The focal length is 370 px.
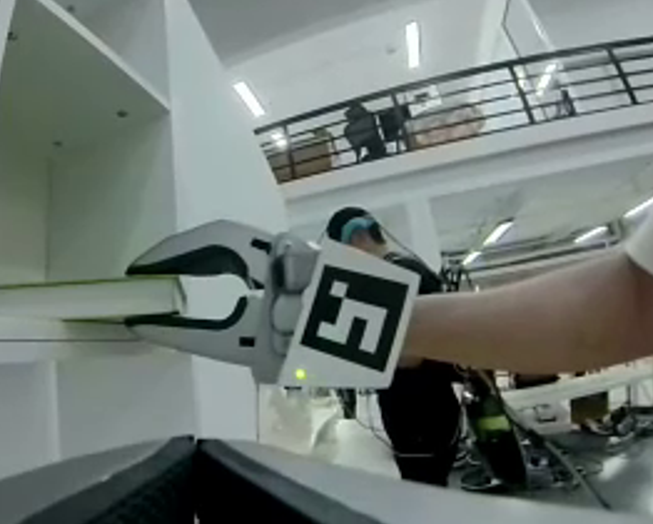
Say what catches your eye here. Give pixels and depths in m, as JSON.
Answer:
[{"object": "book", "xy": [56, 303], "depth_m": 0.231}]

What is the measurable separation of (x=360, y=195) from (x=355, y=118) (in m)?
0.999

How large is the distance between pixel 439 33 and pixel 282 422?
494.3cm

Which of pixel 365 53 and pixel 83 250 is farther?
pixel 365 53

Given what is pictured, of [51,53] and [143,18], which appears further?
[143,18]

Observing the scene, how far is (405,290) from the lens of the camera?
21.9cm

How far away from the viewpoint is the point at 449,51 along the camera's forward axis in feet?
15.297

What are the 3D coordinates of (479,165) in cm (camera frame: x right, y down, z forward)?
(148.9, -88.9, 367.2)

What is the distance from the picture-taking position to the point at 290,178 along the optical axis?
402.2cm

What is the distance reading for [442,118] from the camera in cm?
422.2

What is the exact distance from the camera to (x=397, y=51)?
179.53 inches

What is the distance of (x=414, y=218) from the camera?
3705 millimetres

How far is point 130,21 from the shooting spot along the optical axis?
48.0cm

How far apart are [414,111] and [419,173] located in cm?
107.6

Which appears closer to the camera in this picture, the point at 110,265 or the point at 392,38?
the point at 110,265

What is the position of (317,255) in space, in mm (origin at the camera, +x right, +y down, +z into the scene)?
(-5, -4, 240)

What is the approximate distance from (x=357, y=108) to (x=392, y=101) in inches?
16.67

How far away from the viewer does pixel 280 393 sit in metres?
1.339
